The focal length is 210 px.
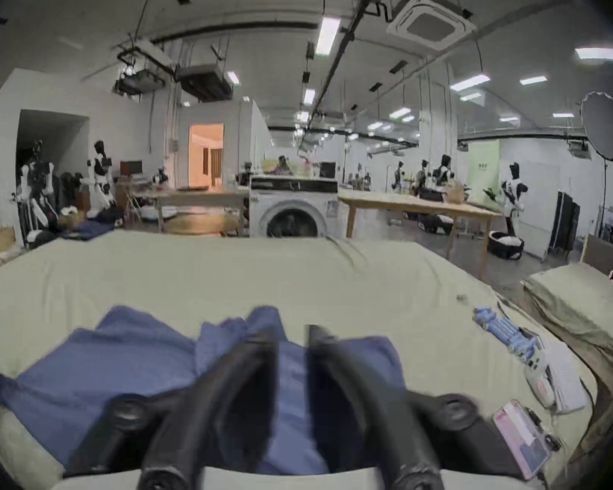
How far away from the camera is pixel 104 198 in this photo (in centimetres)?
246.0

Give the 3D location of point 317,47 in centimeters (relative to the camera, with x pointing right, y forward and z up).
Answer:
(29.3, 292.5, 377.0)

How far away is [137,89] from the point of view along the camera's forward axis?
349.1 cm

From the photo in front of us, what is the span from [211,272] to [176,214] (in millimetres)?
3865

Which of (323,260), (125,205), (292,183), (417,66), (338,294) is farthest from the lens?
(417,66)

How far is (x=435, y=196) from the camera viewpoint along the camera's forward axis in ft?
6.31

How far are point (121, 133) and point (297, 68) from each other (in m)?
6.66

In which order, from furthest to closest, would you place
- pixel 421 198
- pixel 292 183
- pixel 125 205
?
pixel 125 205 > pixel 421 198 > pixel 292 183

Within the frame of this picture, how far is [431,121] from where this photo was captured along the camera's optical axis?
5.08 m

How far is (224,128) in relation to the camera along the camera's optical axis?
17.706 ft

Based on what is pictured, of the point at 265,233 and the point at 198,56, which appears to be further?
the point at 198,56

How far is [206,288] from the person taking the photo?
51.7 cm

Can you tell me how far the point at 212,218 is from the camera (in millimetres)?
1916

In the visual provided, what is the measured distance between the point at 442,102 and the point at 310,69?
16.373 ft

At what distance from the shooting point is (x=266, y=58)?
5.53 metres

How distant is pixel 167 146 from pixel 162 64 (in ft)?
7.90

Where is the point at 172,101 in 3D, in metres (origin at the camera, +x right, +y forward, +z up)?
(-3.854, 4.449, 4.173)

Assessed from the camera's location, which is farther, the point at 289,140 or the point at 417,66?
the point at 289,140

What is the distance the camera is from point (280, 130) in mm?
7602

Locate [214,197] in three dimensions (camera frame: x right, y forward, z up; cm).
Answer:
(-66.9, 144.0, 34.6)

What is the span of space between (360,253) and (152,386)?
792 mm

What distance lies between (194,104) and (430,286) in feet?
23.76

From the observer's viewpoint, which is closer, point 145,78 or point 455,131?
point 145,78
